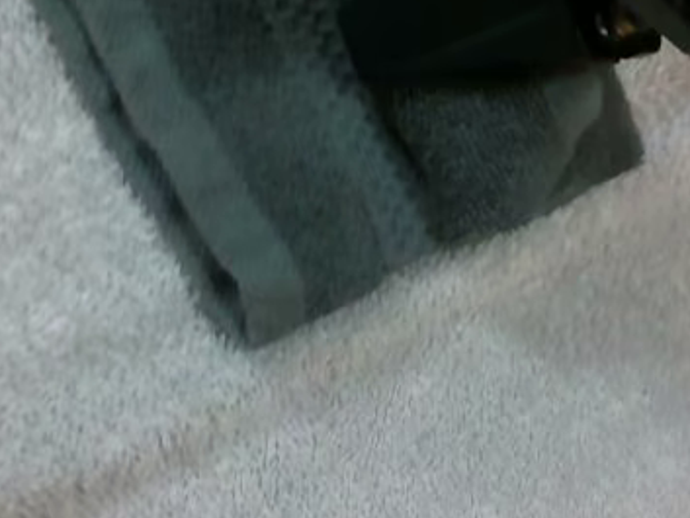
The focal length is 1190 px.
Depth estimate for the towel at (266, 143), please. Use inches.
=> ~12.0 in.
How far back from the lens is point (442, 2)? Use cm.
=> ~26.1 cm.
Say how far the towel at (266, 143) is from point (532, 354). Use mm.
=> ~105 mm.
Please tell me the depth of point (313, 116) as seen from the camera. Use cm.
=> ~30.8 cm.
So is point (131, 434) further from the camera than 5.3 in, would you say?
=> Yes.
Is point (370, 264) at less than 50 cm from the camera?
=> Yes.
